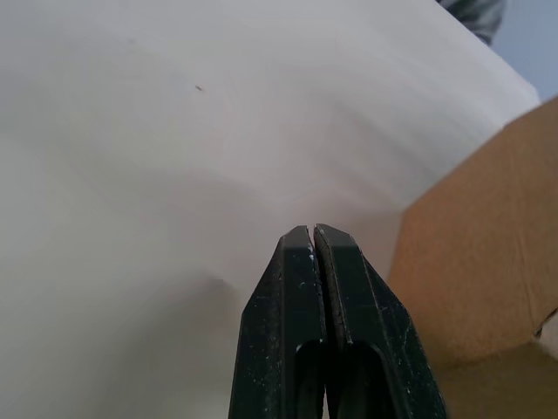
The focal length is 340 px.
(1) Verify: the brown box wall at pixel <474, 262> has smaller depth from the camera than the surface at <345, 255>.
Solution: no
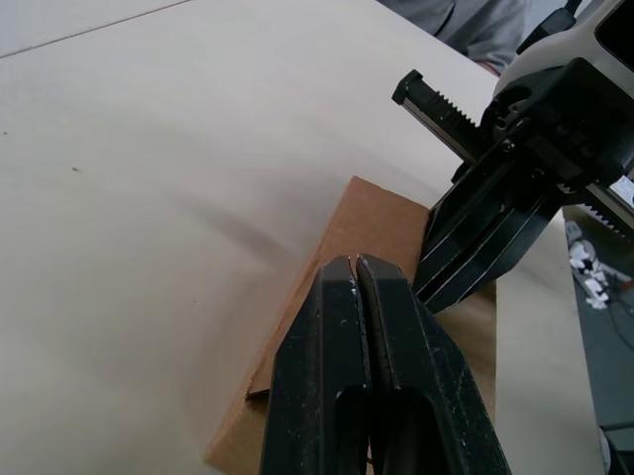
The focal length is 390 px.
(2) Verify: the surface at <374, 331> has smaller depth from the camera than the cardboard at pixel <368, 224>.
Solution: yes
